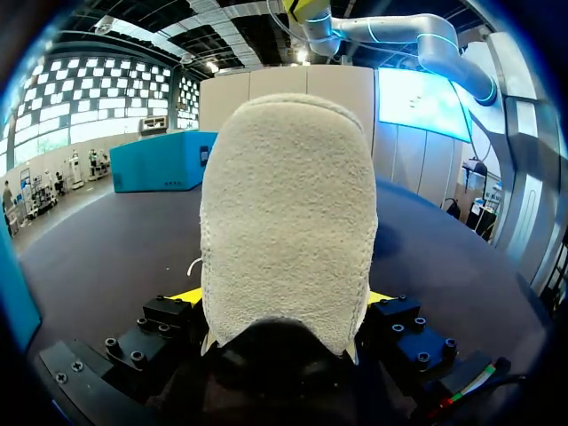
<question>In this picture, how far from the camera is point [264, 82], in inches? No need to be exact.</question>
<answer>about 77 in</answer>
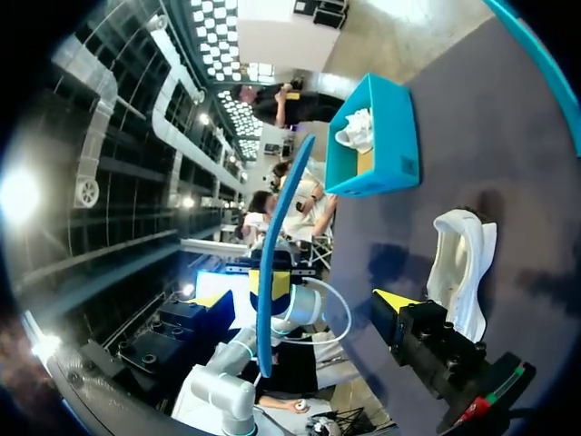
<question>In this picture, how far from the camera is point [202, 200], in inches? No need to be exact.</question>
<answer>about 284 in</answer>
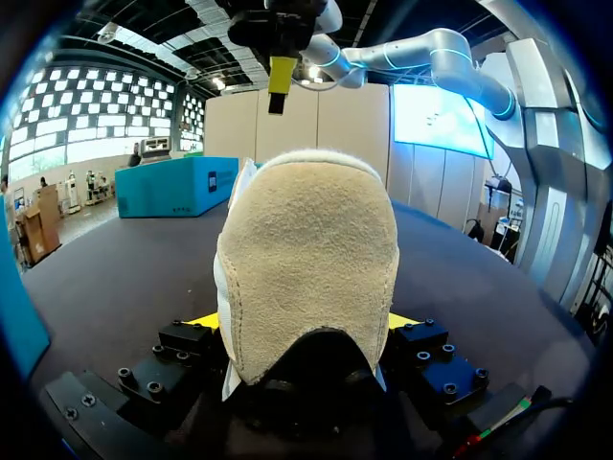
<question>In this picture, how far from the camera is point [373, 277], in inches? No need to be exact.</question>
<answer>about 3 in</answer>
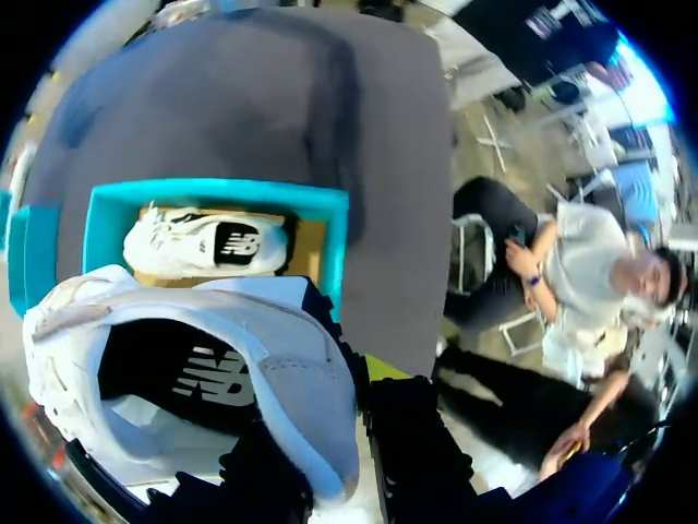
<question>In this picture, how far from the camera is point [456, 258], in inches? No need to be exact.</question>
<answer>about 51 in</answer>
